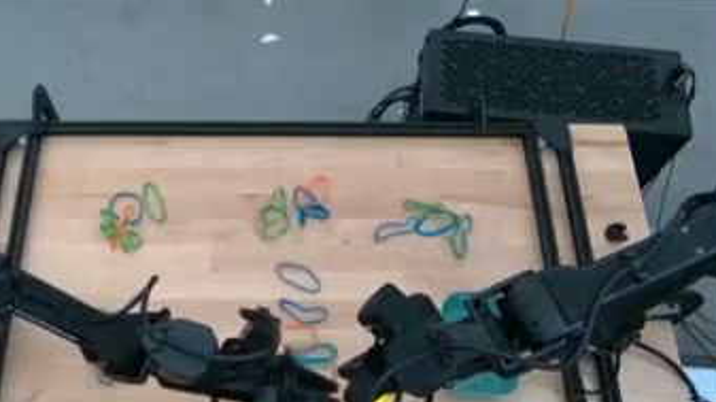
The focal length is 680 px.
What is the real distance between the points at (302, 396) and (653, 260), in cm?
37.6
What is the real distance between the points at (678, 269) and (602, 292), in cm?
7.3
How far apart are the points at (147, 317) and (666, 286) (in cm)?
60.1
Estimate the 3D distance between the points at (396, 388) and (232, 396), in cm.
18.5
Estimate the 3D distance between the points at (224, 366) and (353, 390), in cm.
16.3
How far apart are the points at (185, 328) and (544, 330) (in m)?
0.347
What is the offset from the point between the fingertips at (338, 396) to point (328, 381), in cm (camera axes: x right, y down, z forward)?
-1.1, -1.4, 1.6
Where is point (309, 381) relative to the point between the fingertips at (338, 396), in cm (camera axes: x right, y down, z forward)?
-3.4, -1.3, 2.1
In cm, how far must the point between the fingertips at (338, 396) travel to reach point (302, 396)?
5.9
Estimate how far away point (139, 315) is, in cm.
78.5
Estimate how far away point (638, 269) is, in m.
0.616
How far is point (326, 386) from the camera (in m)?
0.809
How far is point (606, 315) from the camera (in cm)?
88.3
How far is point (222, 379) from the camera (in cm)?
76.2
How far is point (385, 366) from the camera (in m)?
0.714
